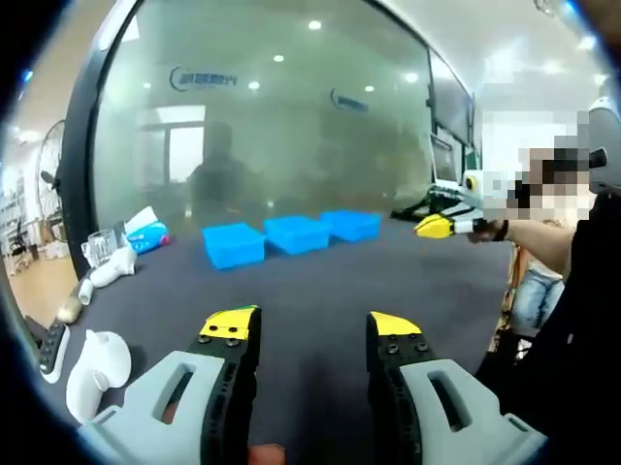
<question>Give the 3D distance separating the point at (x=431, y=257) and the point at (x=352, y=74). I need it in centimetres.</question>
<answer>About 88.1 cm, straight-line.</answer>
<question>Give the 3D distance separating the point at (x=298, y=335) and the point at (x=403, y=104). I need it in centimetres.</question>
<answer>About 130.2 cm, straight-line.</answer>
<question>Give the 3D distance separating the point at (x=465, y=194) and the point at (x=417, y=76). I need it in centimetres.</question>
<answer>About 135.7 cm, straight-line.</answer>
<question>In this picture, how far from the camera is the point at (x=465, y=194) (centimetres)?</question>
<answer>It's about 31.1 cm away.</answer>
